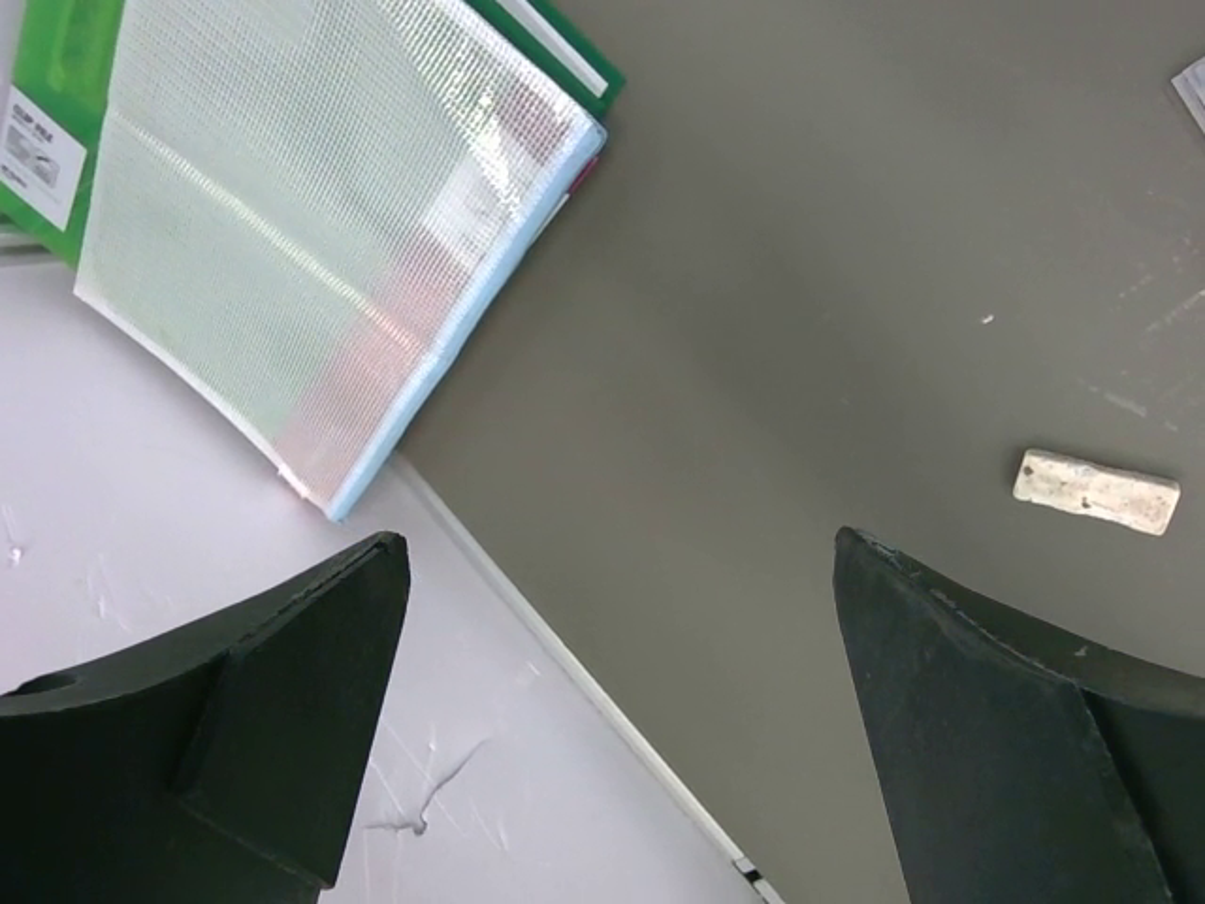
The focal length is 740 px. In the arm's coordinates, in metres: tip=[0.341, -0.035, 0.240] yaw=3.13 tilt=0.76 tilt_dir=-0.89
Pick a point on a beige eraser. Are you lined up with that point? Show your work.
Beige eraser: pixel (1132, 500)
Where the gripper would land if lowered vertically: (877, 364)
Error right in the image ≈ 0.103 m
Error up in the image ≈ -0.043 m
Image right, in the arm's axes = (cos(yaw), sin(yaw)) = (cos(3.13), sin(3.13)) = (-1.000, 0.012)
Image up, in the arm's axes = (-sin(yaw), cos(yaw)) = (-0.012, -1.000)
Move = error right * image right + error up * image up = 0.103 * (-1.000, 0.012) + (-0.043) * (-0.012, -1.000) = (-0.102, 0.044) m
Target = tip + move = (0.341, -0.035) + (-0.102, 0.044) = (0.239, 0.009) m
Length of the move = sqrt((-0.102)^2 + 0.044^2) = 0.111 m
Lined up (within 0.02 m)? 0.111 >= 0.02, so no
